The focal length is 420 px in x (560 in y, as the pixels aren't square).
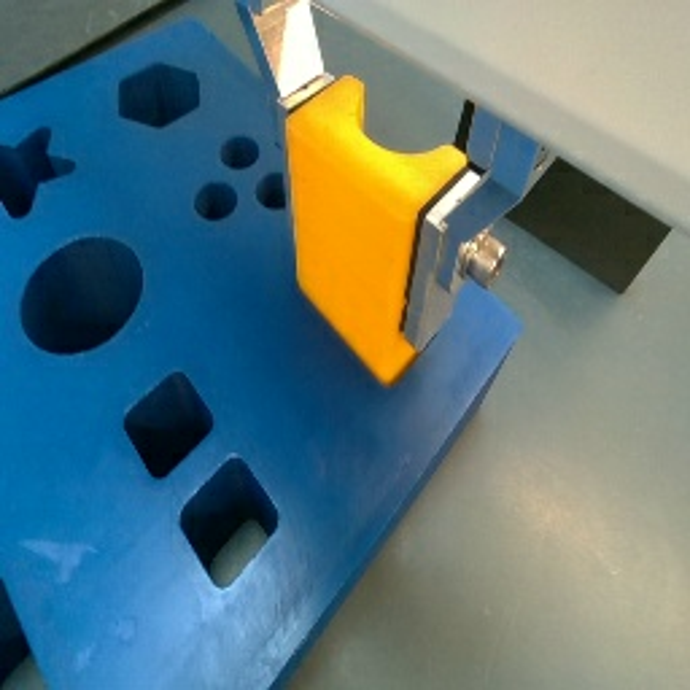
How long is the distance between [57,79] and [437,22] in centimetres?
21.3

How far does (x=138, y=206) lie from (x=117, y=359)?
0.192 feet

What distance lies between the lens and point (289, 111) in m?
0.123

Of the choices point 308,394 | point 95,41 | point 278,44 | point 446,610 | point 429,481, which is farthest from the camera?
point 95,41

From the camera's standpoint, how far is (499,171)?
89 millimetres

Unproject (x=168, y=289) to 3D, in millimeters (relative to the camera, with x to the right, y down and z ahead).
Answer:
(-63, -16, 157)

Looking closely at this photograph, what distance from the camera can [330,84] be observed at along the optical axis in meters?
0.129

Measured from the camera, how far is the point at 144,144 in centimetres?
19.1

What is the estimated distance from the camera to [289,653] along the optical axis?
0.353 feet

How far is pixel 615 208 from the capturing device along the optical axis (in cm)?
21.9

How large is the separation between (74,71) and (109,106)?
0.030m

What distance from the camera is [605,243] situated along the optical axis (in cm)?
23.2

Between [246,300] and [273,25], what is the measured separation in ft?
0.228

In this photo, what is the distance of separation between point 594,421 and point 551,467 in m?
0.033

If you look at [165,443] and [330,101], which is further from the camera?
[165,443]

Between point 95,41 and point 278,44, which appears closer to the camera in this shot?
point 278,44

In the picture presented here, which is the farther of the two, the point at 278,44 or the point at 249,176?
the point at 249,176

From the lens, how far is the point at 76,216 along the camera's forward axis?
169 millimetres

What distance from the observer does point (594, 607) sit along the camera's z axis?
0.167 m

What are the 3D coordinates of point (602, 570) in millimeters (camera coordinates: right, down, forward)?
(111, 69, 174)

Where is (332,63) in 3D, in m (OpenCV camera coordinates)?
(-0.003, -0.163, 0.321)

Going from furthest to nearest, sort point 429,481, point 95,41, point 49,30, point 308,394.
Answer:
point 95,41 > point 49,30 > point 429,481 > point 308,394

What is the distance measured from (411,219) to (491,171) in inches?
0.82
